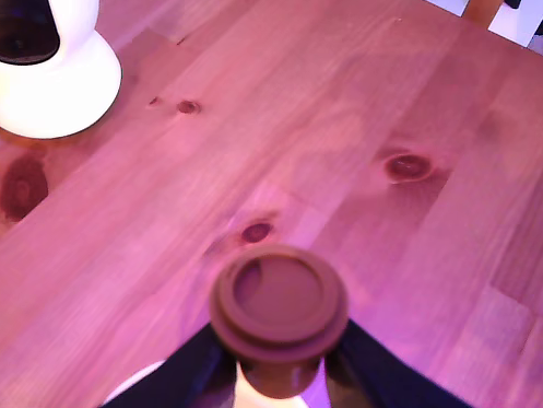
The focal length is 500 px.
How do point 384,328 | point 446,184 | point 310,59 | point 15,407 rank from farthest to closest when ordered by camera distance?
point 310,59 > point 446,184 > point 384,328 > point 15,407

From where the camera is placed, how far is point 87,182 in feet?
0.94

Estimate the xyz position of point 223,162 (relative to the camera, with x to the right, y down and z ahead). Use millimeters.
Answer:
(-29, -25, 303)

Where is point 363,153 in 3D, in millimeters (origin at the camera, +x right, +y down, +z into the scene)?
(58, -32, 317)

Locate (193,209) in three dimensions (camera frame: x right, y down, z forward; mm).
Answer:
(-44, 3, 283)

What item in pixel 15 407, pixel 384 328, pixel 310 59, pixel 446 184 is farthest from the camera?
pixel 310 59

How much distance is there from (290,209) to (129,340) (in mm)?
113

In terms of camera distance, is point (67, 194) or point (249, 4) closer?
point (67, 194)

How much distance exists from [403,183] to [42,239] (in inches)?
8.32

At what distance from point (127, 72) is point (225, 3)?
10.1 cm

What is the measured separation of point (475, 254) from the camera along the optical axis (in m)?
0.29

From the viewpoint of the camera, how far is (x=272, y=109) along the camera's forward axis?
33.0 cm

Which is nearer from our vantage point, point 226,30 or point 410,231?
point 410,231

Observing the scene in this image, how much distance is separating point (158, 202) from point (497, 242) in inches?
7.71

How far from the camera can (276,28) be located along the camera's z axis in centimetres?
37.2

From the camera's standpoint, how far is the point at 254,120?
32.3 cm

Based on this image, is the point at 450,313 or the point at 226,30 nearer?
the point at 450,313

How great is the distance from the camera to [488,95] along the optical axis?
354mm

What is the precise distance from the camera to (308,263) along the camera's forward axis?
0.10 meters

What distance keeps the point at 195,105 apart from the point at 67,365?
0.576 feet

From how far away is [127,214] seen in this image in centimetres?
27.7

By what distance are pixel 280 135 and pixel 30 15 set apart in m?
0.15

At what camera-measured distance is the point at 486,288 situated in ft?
0.90
